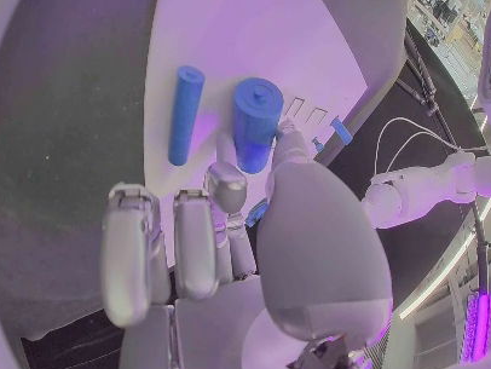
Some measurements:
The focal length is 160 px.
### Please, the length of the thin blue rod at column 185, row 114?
4.9 cm or so.

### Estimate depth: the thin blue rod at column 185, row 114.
Looks like 7.7 cm.

